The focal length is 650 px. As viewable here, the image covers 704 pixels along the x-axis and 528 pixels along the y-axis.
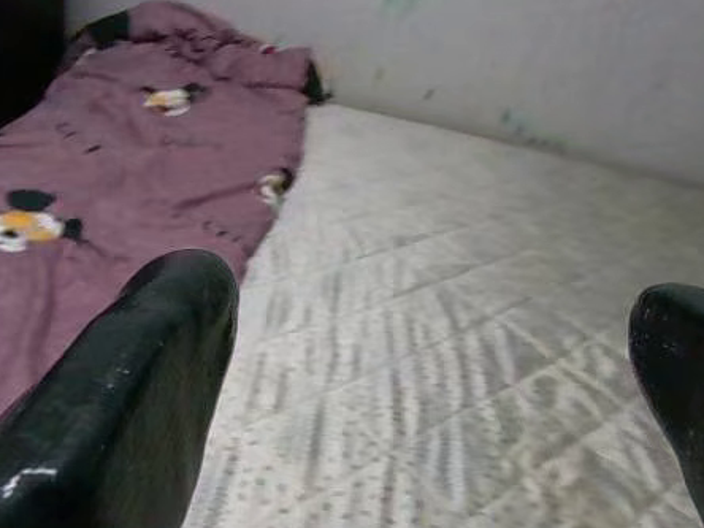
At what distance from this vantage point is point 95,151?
91.1 centimetres

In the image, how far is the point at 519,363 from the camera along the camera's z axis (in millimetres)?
738

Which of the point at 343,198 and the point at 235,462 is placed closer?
the point at 235,462

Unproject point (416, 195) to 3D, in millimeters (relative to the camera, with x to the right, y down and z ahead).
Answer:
(107, -114, 1071)

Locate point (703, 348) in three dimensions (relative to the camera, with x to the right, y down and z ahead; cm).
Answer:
(4.5, 1.1, 8.0)

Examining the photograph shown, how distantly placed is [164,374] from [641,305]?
0.07 metres

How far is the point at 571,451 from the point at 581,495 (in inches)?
2.21

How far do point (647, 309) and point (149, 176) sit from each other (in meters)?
0.85

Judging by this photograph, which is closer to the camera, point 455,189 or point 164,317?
point 164,317

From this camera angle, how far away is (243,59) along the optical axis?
1269mm

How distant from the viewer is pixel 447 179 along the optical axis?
1153 millimetres

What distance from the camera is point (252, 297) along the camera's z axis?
0.75 meters

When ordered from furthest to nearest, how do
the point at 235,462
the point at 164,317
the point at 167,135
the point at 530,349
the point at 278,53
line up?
the point at 278,53 → the point at 167,135 → the point at 530,349 → the point at 235,462 → the point at 164,317

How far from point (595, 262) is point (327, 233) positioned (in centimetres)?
43.2

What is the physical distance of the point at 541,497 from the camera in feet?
1.88

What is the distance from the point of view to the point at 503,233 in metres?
1.02

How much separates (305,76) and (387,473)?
897mm

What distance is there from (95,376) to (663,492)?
66.5 cm

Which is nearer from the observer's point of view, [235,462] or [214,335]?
[214,335]

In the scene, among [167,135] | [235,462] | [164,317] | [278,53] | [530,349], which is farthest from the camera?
[278,53]

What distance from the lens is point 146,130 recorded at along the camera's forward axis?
3.238ft

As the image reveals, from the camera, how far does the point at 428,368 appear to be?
69.8 centimetres

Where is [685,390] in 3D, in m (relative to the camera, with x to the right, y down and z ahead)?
(0.045, 0.017, 0.084)
